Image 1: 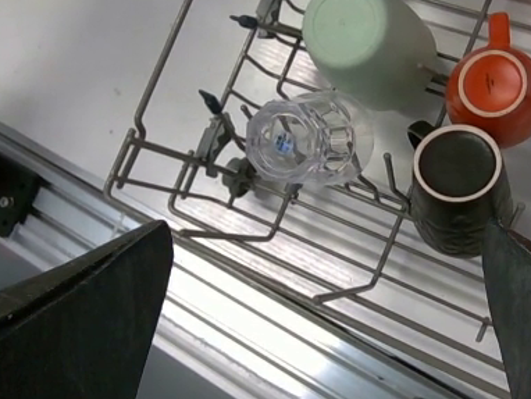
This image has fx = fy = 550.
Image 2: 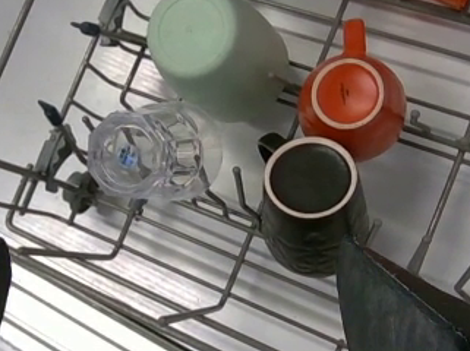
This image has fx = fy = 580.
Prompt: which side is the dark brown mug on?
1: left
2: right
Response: 2

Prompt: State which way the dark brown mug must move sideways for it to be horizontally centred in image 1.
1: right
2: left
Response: 2

